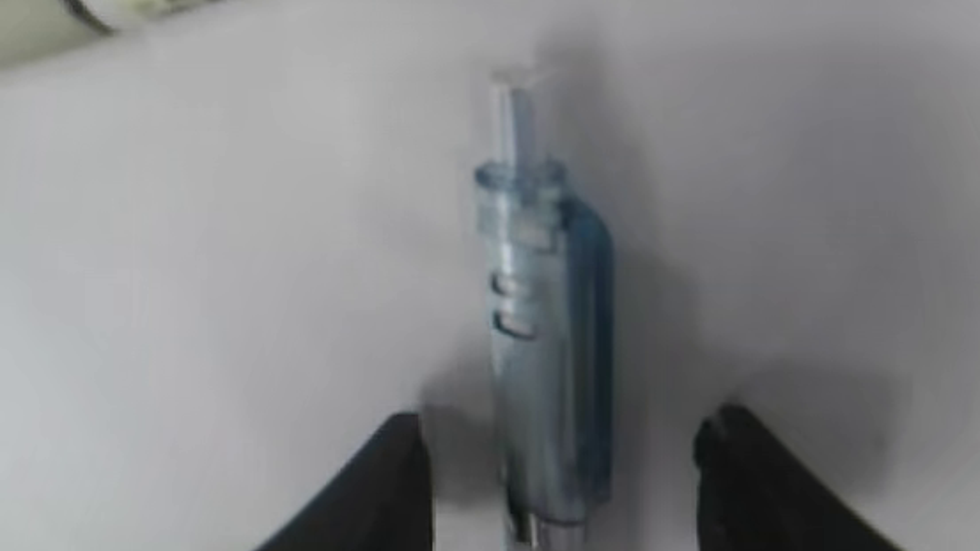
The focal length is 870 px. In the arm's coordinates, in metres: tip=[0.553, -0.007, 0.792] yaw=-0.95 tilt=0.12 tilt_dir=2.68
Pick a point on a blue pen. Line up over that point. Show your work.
Blue pen: pixel (541, 447)
Going straight down, the gripper lands at: (561, 435)
Offset right in the picture ~ -0.003 m
Offset up in the picture ~ 0.007 m
Picture right, in the arm's axes = (cos(yaw), sin(yaw)) = (cos(-0.95), sin(-0.95)) = (0.582, -0.813)
Picture up, in the arm's axes = (-sin(yaw), cos(yaw)) = (0.813, 0.582)
Move = offset right * picture right + offset up * picture up = -0.003 * (0.582, -0.813) + 0.007 * (0.813, 0.582) = (0.004, 0.007) m
New position = tip + move = (0.553, -0.007) + (0.004, 0.007) = (0.557, 0.000) m
Distance to move = sqrt(0.004**2 + 0.007**2) = 0.008 m
Lined up to begin with (within 0.02 m)? 0.008 < 0.02, so yes
